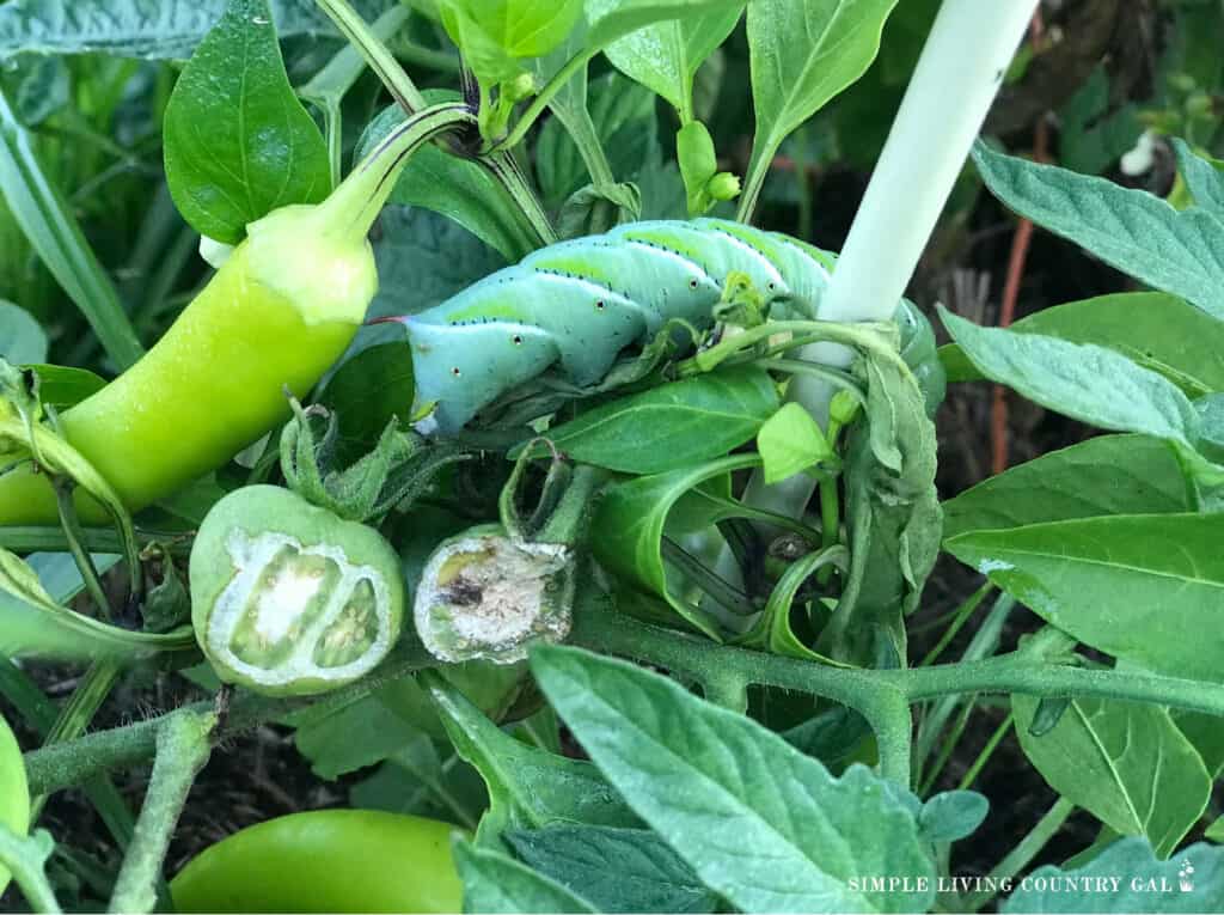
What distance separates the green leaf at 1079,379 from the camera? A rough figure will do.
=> 291 mm
